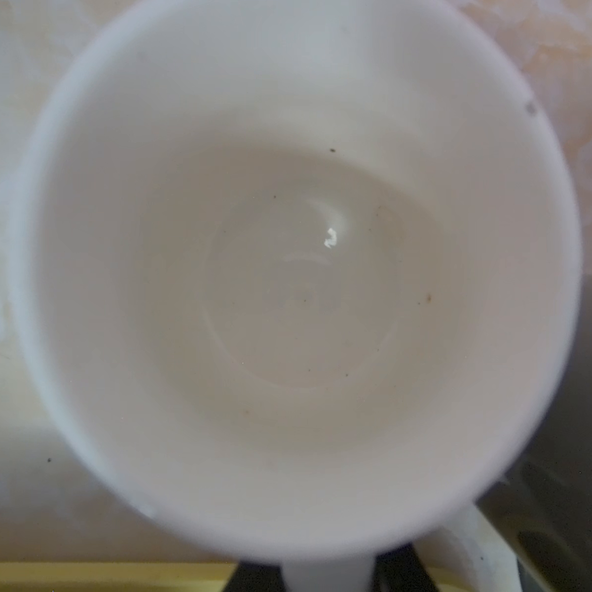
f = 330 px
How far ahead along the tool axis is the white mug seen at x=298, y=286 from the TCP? About 5.3 centimetres.
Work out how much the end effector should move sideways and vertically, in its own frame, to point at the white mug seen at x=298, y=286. 1.0 centimetres to the left, 2.7 centimetres up.
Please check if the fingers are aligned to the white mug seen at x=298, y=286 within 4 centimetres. Yes.
